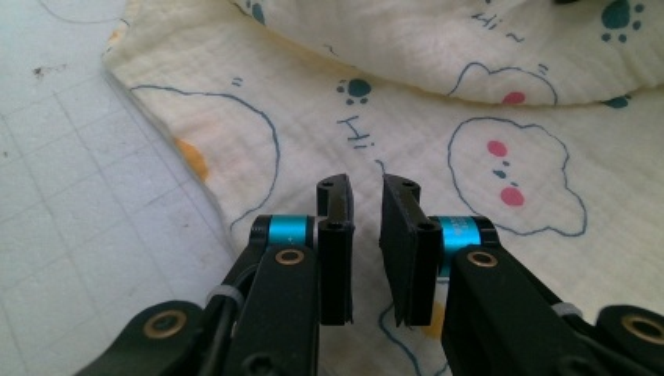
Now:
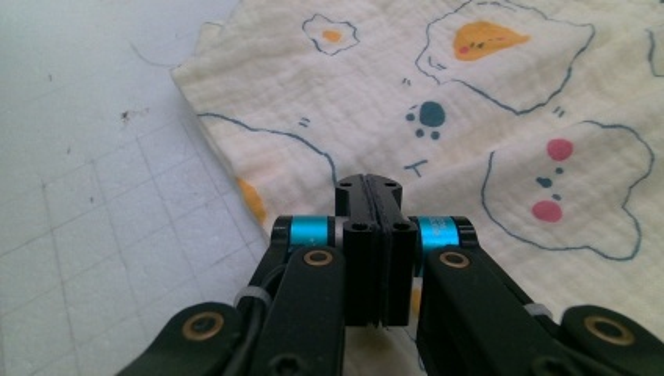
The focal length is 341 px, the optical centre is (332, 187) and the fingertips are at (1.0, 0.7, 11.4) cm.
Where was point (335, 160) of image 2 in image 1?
[273, 119]
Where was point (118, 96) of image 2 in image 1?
[28, 52]
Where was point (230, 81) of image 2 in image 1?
[158, 55]
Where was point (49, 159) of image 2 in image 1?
out of view
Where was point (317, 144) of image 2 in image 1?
[252, 102]
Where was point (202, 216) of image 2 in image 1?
[133, 163]
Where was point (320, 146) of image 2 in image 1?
[255, 104]
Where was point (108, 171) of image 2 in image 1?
[23, 126]
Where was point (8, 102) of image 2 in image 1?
out of view
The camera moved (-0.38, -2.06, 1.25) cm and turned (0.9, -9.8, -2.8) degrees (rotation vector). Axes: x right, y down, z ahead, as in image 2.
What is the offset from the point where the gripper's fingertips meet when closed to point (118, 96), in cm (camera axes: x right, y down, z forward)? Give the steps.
Same point in image 1: (28, 52)
Lens distortion: small
Without the rotation = (28, 52) rotated by (-0.9, 9.8, 2.8) degrees = (127, 62)
Disparity in y = 62 - 96 = -34 px
Pixels from centre = 62 - 187 = -125 px
Depth = (focal length * move down - pixels from centre * move ahead) / disparity = (341 * (-2.06) - (-125) * 1.25) / (-34) = (-702.46 - (-156.25)) / (-34) = -546.21 / (-34) = 16.1 cm
Right of the camera = (x - centre x) * depth / focal length = (118 - 332) * 16.1 / 341 = -10.1 cm
Down from the camera = (y - centre y) * depth / focal length = (96 - 187) * 16.1 / 341 = -4.3 cm
From the fingertips = (right, down, depth) - fingertips = (-10.1, -4.3, 16.1) - (1.0, 0.7, 11.4) = (-11.1, -5.0, 4.7) cm
Between the fingers? no
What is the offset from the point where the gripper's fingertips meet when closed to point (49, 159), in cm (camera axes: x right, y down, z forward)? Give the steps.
Same point in image 1: out of view, so can't triangulate
Estimated depth ≈ 14.3 cm
Right of the camera = (x - centre x) * depth / focal length = (49 - 332) * 14.3 / 341 = -11.9 cm
Down from the camera = (y - centre y) * depth / focal length = (159 - 187) * 14.3 / 341 = -1.2 cm
From the fingertips = (right, down, depth) - fingertips = (-11.9, -1.2, 14.3) - (1.0, 0.7, 11.4) = (-12.9, -1.9, 2.9) cm
Between the fingers? no
